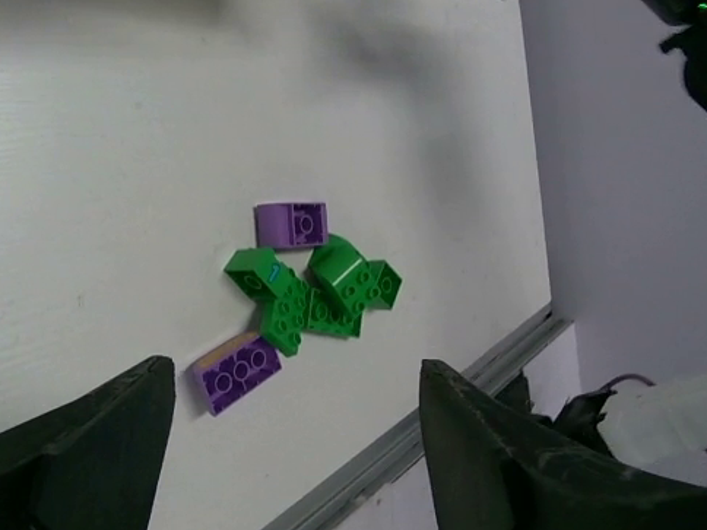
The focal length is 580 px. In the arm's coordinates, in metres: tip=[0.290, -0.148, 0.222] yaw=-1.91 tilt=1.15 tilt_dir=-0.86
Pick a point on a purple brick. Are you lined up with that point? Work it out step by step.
Purple brick: at (235, 367)
Spot straight below the gripper: (3, 347)
Offset right in the picture ≈ 0.139 m
Offset up in the picture ≈ -0.017 m
Picture right, in the arm's axes = (cos(yaw), sin(yaw)) = (cos(-1.91), sin(-1.91)) = (-0.333, -0.943)
Picture up, in the arm's axes = (-sin(yaw), cos(yaw)) = (0.943, -0.333)
Move = offset right × picture right + offset up × picture up = 0.139 × (-0.333, -0.943) + (-0.017) × (0.943, -0.333) = (-0.062, -0.125) m
Target = tip + move = (0.290, -0.148) + (-0.062, -0.125) = (0.228, -0.273) m
Length of the move = √((-0.062)² + (-0.125)²) = 0.140 m
Lined up (within 0.02 m)? 0.140 ≥ 0.02, so no
